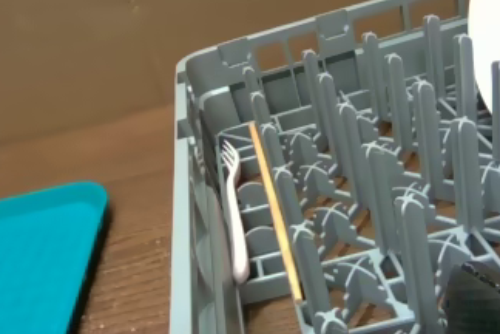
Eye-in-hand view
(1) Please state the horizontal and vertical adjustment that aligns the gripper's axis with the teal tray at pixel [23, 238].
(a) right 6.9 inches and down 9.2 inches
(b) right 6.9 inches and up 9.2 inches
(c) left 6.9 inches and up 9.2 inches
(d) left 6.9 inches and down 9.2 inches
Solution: (d) left 6.9 inches and down 9.2 inches
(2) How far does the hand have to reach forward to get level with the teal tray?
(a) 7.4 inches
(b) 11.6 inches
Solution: (b) 11.6 inches
